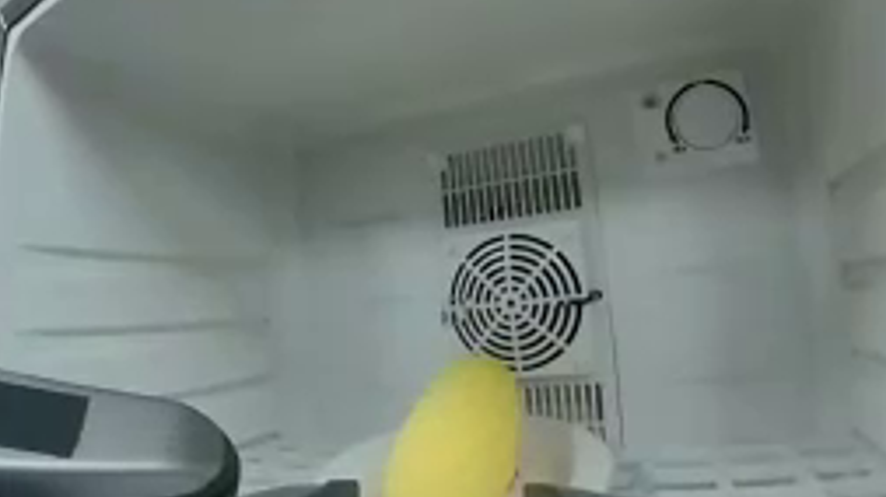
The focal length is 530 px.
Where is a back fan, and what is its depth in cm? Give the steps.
Location: (520, 295)
Edges: (455, 267), (580, 330)
Size in the image = sqrt((580 - 455)^2 + (330 - 267)^2) = 140 px
Physical size: about 8.0 cm
Distance from the camera = focal length * physical size / size in the image = 530 * 8.0 / 140 = 30.3 cm
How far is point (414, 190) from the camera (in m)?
0.325
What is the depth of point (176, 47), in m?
0.224
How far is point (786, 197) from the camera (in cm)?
23.9
